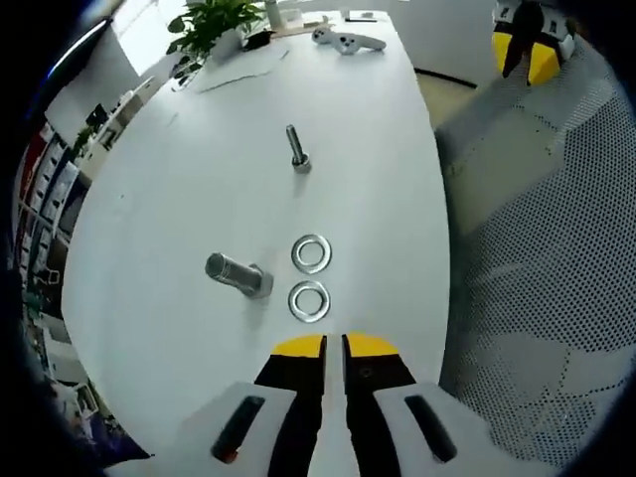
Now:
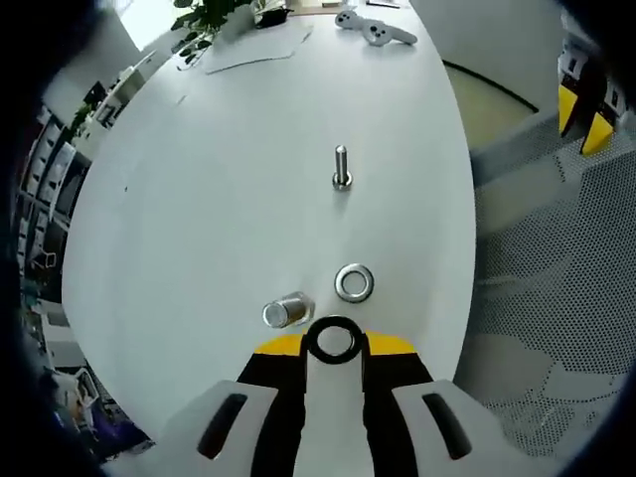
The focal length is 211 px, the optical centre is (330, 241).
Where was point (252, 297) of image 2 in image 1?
hidden
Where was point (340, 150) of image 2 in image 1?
[290, 128]
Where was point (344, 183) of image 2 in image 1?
[302, 163]
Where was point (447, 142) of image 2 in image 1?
[410, 125]
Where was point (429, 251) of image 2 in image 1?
[393, 221]
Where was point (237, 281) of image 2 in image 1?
[206, 261]
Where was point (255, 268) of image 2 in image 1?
[223, 247]
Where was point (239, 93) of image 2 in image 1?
[225, 107]
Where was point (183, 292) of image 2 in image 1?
[161, 276]
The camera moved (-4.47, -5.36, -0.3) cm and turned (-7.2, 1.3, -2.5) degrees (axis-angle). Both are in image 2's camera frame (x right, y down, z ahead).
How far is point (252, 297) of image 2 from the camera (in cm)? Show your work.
Match in image 1: hidden, so can't triangulate
Depth by eye ≈ 20.5 cm
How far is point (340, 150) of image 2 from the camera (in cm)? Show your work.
Match in image 1: (290, 128)
Lens distortion: too large to triangulate
Depth by eye ≈ 16.2 cm
